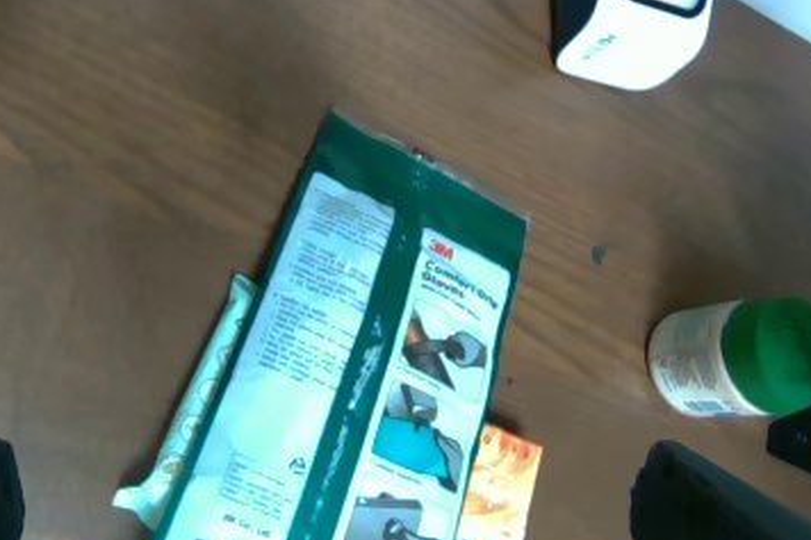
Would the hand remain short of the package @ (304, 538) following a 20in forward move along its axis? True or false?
false
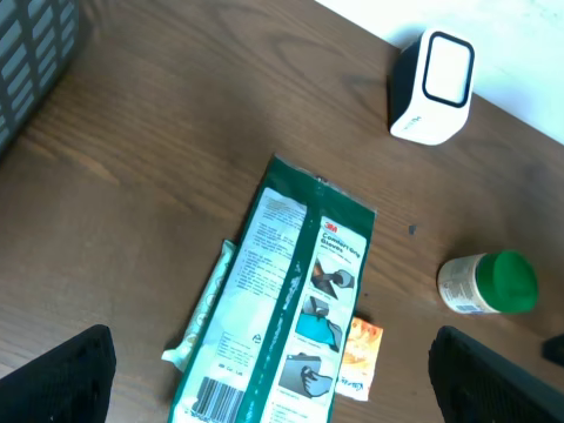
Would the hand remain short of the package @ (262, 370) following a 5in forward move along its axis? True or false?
true
